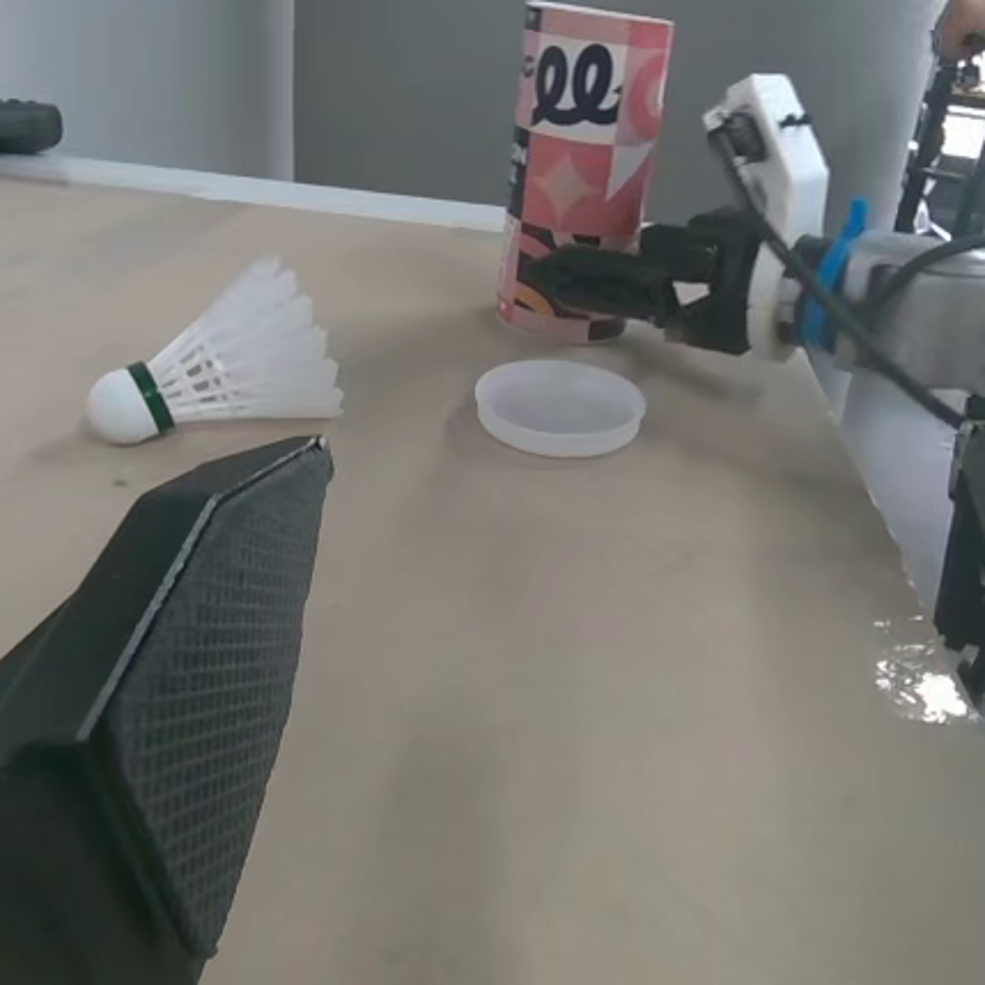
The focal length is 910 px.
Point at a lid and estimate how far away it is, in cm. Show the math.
Pixel: (556, 402)
Edge pixels: (476, 408), (646, 408)
Apparent size = 646 − 476 = 170 px
Actual size ≈ 7.0 cm
Depth = focal length × actual size / apparent size = 910 × 7.0 / 170 = 37.5 cm
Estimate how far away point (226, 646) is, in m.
0.07
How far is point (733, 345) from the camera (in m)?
0.40
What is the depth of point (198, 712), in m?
0.07
